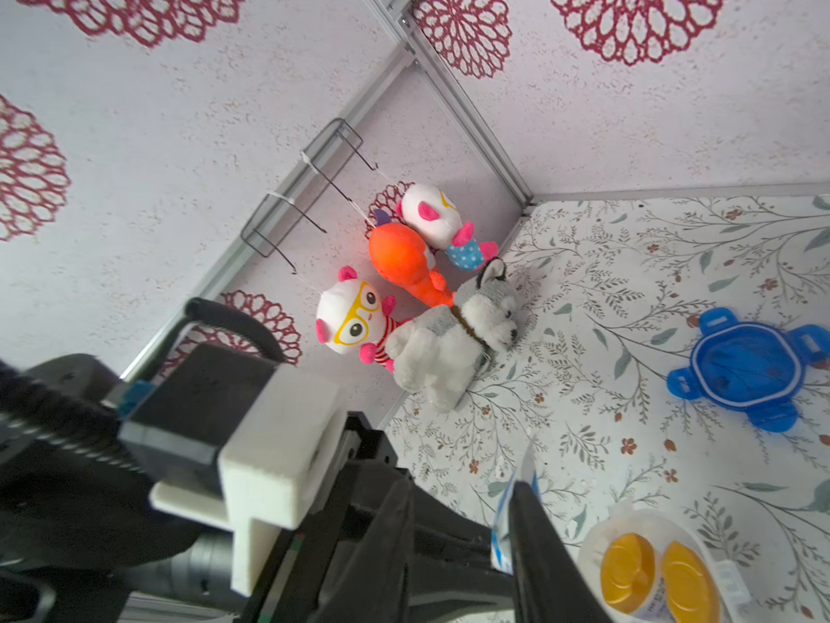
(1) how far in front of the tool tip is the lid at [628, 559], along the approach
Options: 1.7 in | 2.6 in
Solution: 2.6 in
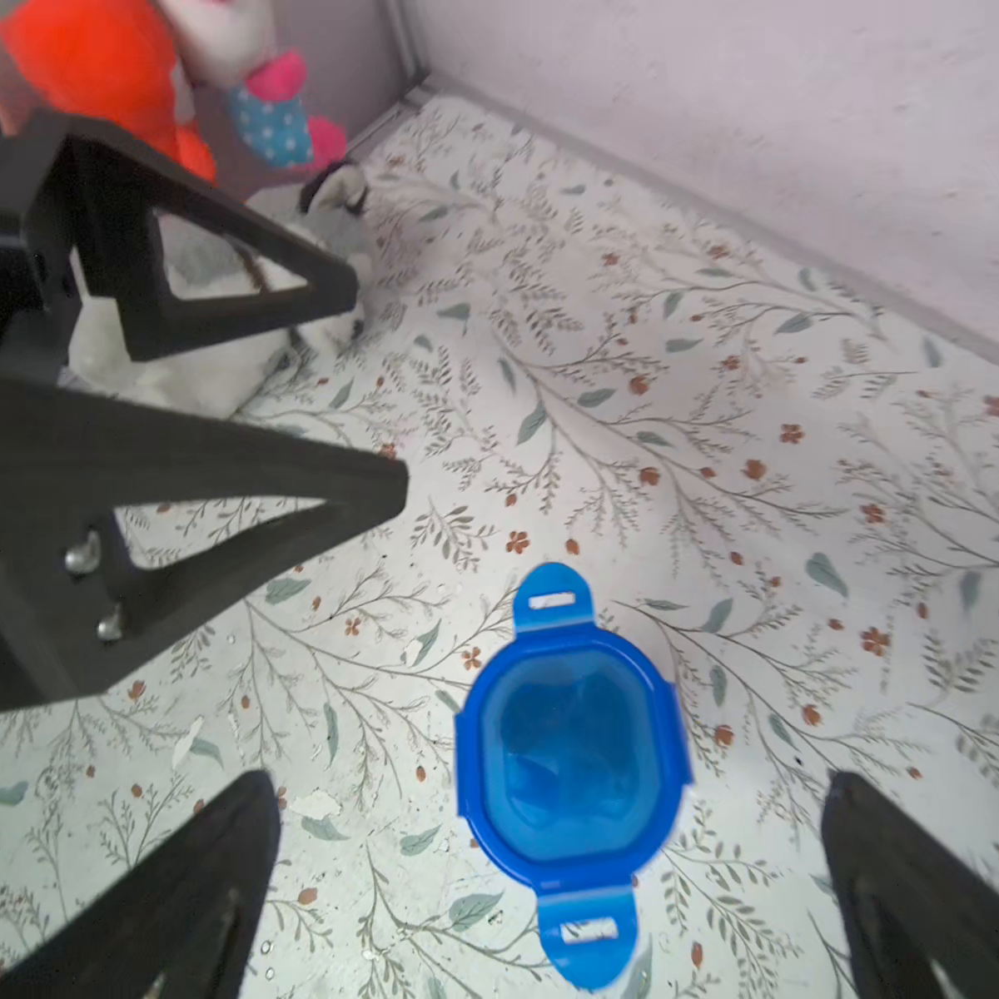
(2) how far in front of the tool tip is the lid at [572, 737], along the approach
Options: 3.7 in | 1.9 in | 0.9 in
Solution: 3.7 in
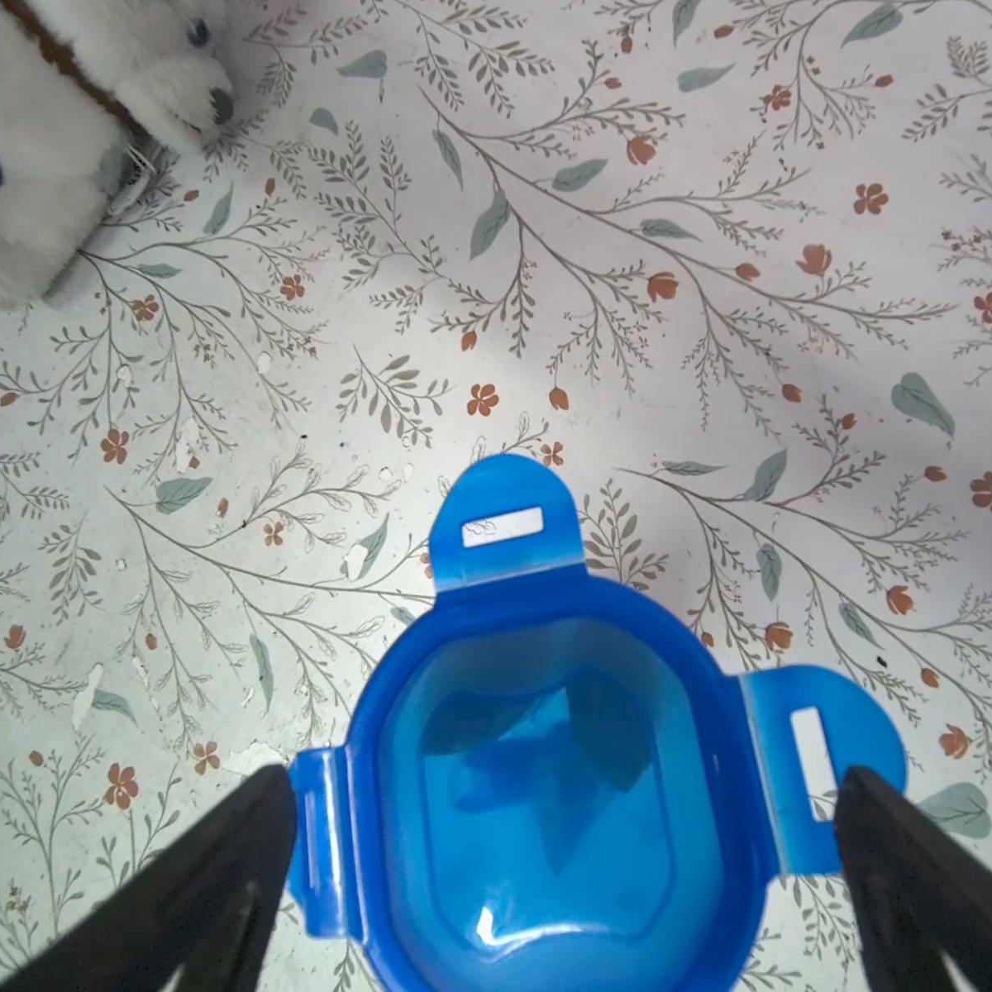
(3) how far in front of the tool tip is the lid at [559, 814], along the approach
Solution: 0.6 in
